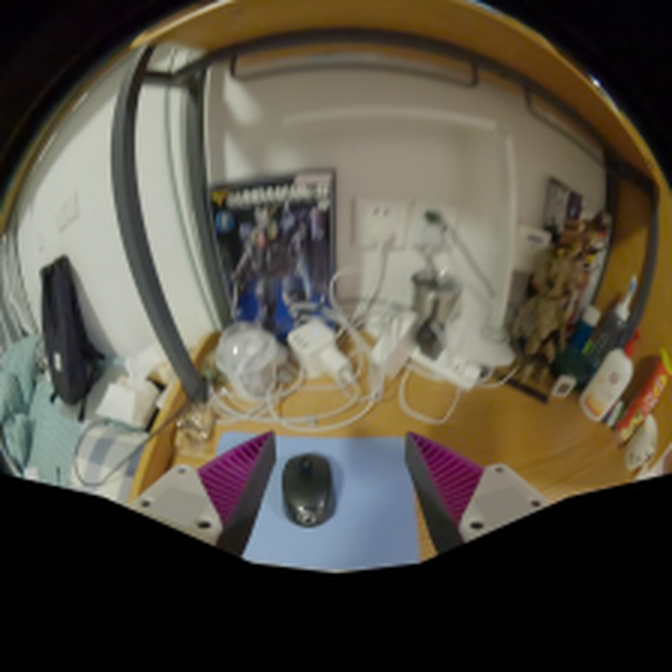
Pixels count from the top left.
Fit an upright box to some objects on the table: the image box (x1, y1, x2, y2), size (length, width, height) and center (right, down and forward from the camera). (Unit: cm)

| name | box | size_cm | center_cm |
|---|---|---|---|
| clear plastic container | [216, 321, 279, 399] | [7.7, 7.6, 10.2] | [-12.6, 4.9, 37.9] |

